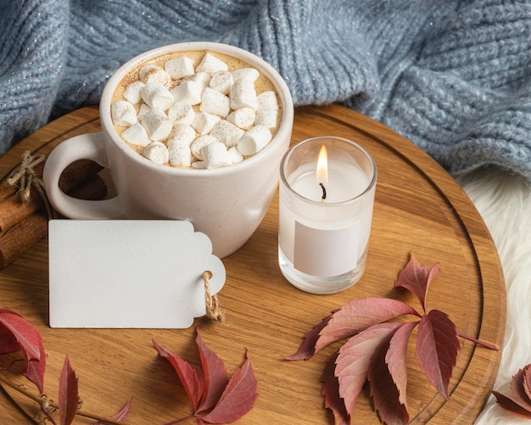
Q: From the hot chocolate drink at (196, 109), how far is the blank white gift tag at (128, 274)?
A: The distance is about 91 millimeters.
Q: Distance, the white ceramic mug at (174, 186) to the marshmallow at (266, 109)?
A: approx 64 millimeters
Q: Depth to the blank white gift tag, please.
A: About 586 millimeters.
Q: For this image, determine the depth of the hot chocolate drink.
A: Its depth is about 590 millimeters.
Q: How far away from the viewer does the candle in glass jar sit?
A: 570 millimeters.
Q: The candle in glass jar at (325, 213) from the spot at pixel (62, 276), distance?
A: 137 millimeters
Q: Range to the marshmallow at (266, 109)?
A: Somewhere near 584 millimeters.
